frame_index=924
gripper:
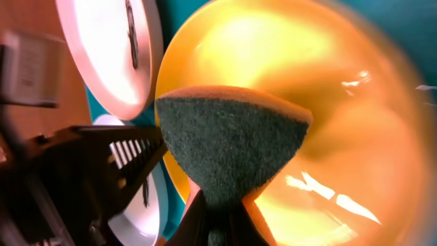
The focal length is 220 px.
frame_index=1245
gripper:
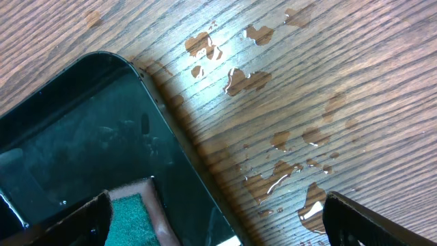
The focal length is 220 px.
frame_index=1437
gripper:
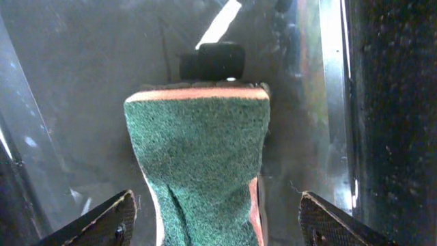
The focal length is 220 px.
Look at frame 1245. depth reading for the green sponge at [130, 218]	15.6cm
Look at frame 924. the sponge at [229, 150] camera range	8.1cm
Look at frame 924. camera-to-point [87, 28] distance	27.4cm
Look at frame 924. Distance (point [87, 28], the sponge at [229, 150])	28.5cm
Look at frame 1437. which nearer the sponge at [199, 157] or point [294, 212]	The sponge at [199, 157]
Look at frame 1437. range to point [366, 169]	10.8cm
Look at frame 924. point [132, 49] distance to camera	22.5cm
